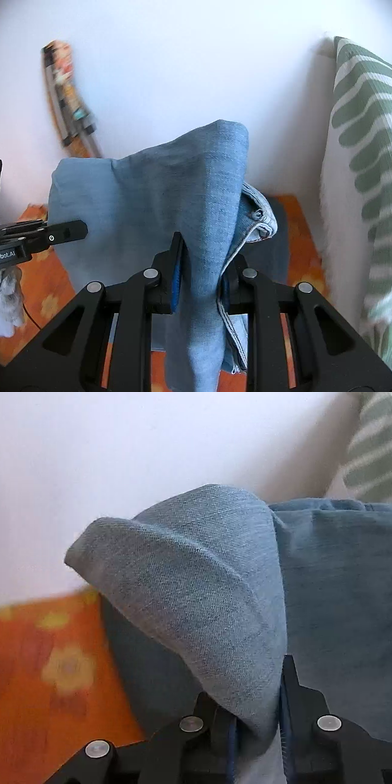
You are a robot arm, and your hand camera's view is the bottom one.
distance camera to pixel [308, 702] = 4 inches.
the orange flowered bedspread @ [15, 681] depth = 11 inches.
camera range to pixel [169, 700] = 12 inches.
